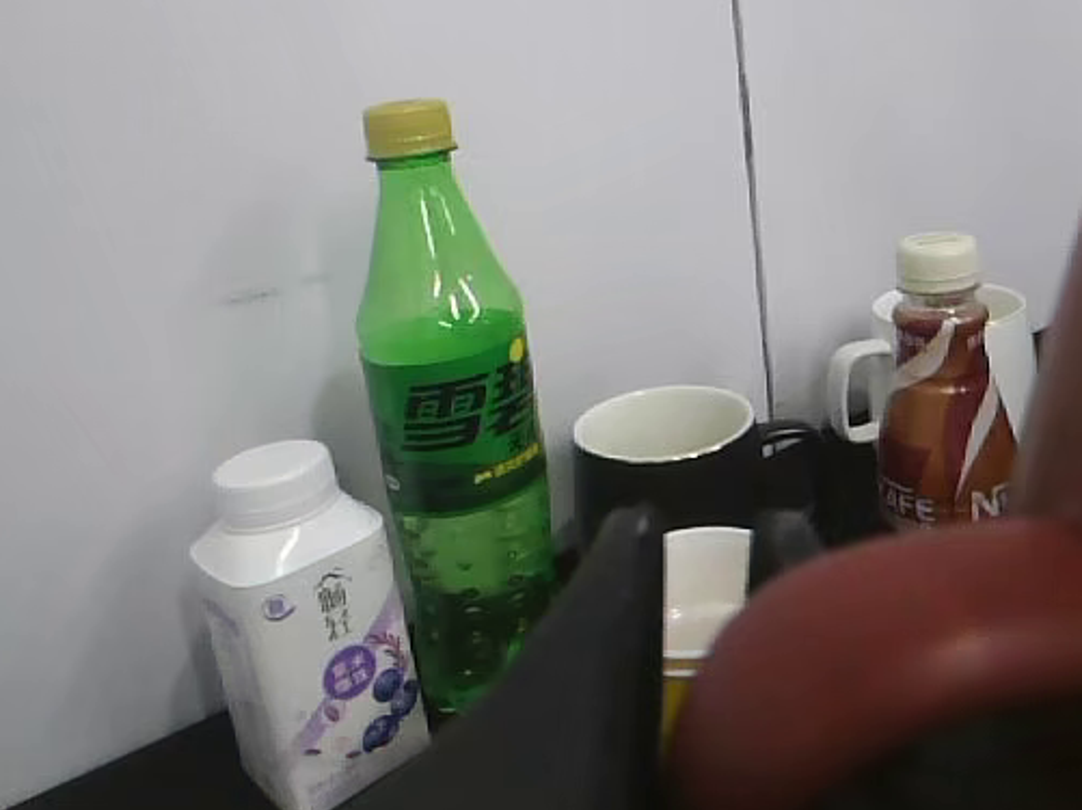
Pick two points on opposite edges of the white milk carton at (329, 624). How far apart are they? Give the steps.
Physical size ≈ 6.8 cm
Edges: (211, 654), (402, 606)
Size in the image = √((402 - 211)² + (654 - 606)²) = 197 px
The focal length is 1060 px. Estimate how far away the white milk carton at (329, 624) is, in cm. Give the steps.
Distance from the camera = focal length · physical size / size in the image = 1060 · 6.8 / 197 = 36.6 cm
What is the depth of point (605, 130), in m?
0.520
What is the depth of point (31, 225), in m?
0.379
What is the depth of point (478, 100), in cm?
47.7
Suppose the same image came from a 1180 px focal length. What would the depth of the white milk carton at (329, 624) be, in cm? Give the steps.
Distance from the camera = focal length · physical size / size in the image = 1180 · 6.8 / 197 = 40.7 cm
